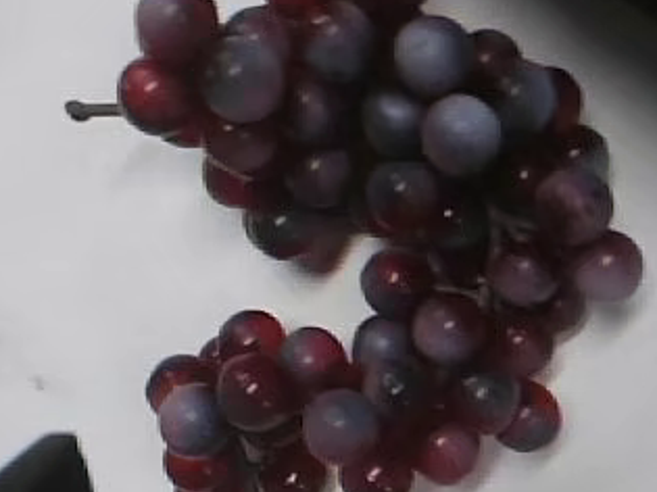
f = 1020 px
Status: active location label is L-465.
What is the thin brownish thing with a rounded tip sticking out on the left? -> A stem
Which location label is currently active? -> L-465
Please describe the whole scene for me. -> A curving bunch of shiny round grapes, ranging from deep red to dusky purple, rests on a plain white surface. A short stem pokes out at the upper left. Dark shapes show in the lower left and upper right corners.
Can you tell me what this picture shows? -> It shows a large bunch of dark red and purple grapes lying on a white surface.
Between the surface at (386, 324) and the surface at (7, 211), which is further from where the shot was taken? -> the surface at (7, 211)
